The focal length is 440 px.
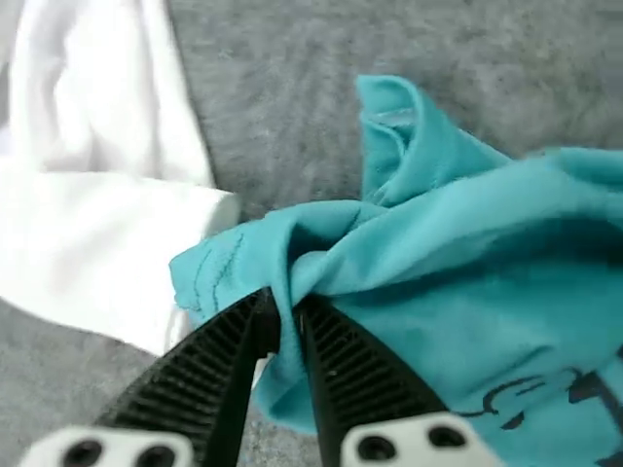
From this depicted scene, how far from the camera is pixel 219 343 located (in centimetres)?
10.3

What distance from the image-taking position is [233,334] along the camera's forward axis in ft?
0.35

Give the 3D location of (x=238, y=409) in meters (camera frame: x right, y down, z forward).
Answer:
(-0.014, 0.040, 0.098)

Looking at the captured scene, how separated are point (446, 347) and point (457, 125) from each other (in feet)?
0.27

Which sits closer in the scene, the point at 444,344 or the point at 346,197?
the point at 444,344

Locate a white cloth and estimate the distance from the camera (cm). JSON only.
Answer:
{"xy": [88, 174], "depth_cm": 15.3}

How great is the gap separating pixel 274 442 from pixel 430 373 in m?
0.09

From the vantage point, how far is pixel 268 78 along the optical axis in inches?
6.84

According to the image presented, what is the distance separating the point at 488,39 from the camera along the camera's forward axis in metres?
0.16

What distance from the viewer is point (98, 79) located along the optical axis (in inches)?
6.86

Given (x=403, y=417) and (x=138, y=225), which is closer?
(x=403, y=417)

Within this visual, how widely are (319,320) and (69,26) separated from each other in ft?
0.50

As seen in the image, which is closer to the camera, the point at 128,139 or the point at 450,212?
the point at 450,212

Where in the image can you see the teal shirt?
[458,264]

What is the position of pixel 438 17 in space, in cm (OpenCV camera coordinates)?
(5.1, -7.8, 16.4)

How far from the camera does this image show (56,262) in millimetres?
161

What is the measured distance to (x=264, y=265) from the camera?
0.12m

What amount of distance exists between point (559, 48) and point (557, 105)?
2.1cm

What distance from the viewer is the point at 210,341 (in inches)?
4.01
